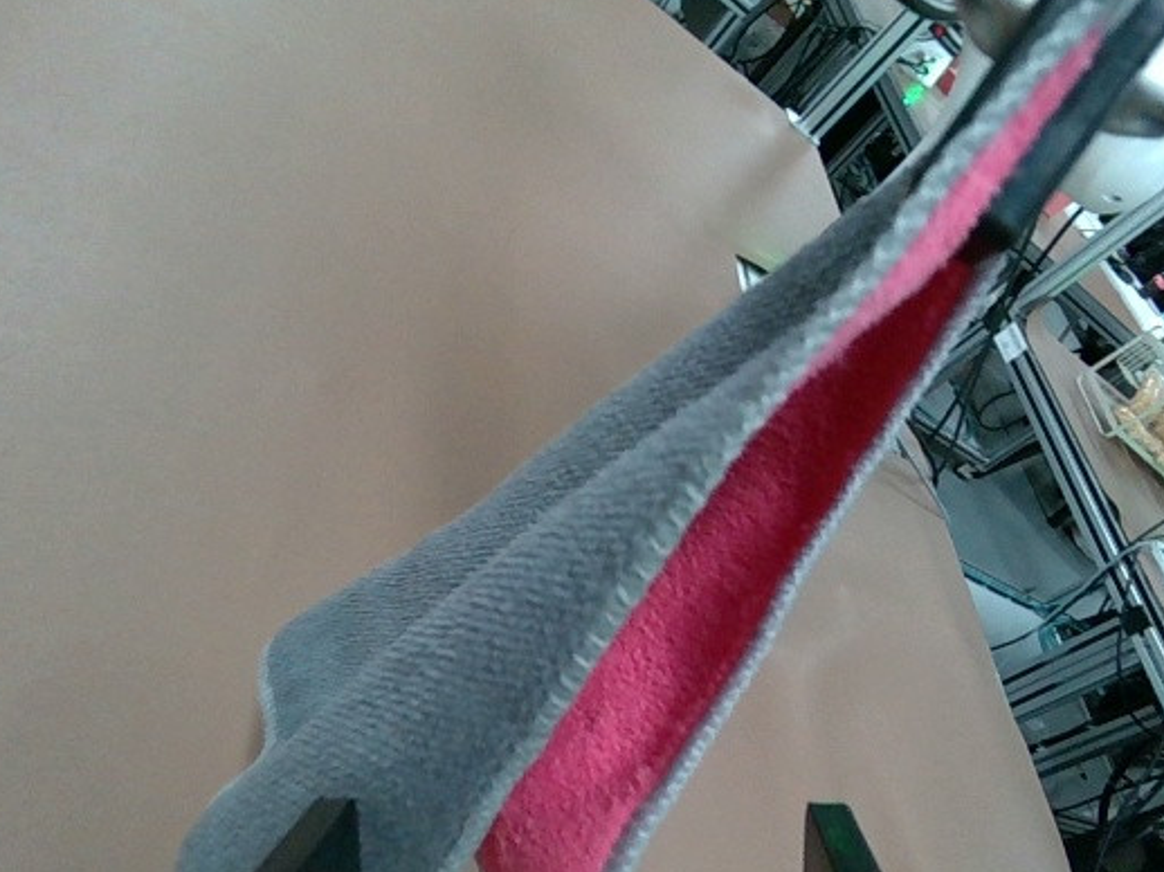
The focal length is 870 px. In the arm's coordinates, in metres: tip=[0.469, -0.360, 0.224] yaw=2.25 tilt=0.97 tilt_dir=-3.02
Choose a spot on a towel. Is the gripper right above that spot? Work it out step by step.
Towel: pixel (520, 688)
Spot straight below the gripper: (583, 827)
Offset right in the image ≈ -0.027 m
Offset up in the image ≈ 0.011 m
Image right, in the arm's axes = (cos(yaw), sin(yaw)) = (cos(2.25), sin(2.25)) = (-0.628, 0.778)
Image up, in the arm's axes = (-sin(yaw), cos(yaw)) = (-0.778, -0.628)
Move = offset right × image right + offset up × image up = -0.027 × (-0.628, 0.778) + 0.011 × (-0.778, -0.628) = (0.008, -0.028) m
Goal = tip + move = (0.469, -0.360) + (0.008, -0.028) = (0.477, -0.388) m
Distance to move = √(0.008² + (-0.028)²) = 0.029 m
Lined up (within 0.02 m)? 0.029 ≥ 0.02, so no
